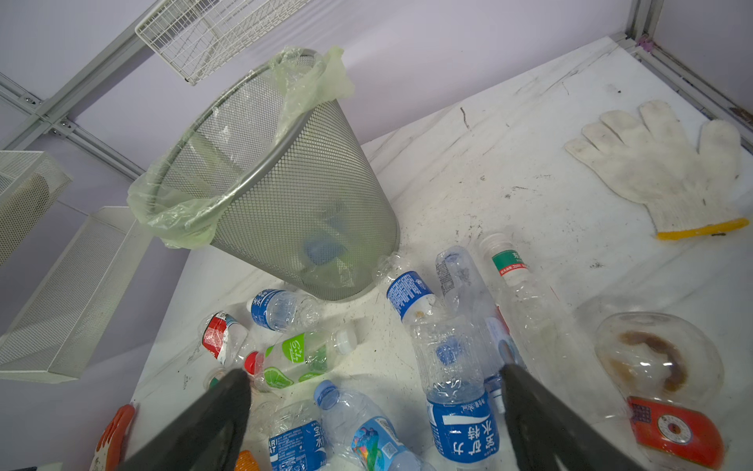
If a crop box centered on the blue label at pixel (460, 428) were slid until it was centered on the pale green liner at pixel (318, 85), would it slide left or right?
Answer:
Left.
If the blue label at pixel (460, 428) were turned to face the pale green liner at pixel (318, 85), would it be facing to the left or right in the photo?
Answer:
Left.
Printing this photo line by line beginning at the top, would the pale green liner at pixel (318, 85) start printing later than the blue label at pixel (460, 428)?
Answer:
No.
